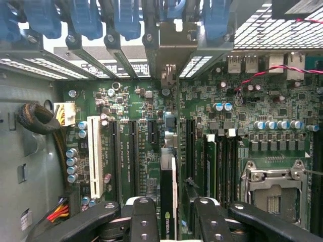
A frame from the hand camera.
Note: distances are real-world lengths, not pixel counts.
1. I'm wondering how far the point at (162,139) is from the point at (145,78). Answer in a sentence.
The actual distance between the point at (145,78) and the point at (162,139) is close to 6.8 cm.
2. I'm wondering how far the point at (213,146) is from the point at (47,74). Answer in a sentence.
The actual distance between the point at (47,74) and the point at (213,146) is close to 16.3 cm.
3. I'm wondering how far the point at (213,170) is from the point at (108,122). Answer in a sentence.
The actual distance between the point at (108,122) and the point at (213,170) is close to 11.8 cm.
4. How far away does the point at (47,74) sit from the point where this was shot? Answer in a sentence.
Measured from the camera, the point at (47,74) is 17.1 cm away.
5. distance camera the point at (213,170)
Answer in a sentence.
Measured from the camera, the point at (213,170) is 19.3 cm away.
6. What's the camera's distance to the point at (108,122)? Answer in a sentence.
From the lens, the point at (108,122) is about 20.9 cm away.
